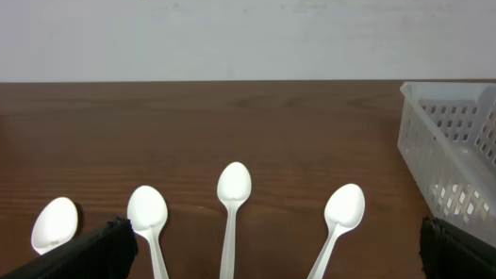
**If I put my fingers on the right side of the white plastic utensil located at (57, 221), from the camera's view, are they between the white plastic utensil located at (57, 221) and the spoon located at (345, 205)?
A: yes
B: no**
A

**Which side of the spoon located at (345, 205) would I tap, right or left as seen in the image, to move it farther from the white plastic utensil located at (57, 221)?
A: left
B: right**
A

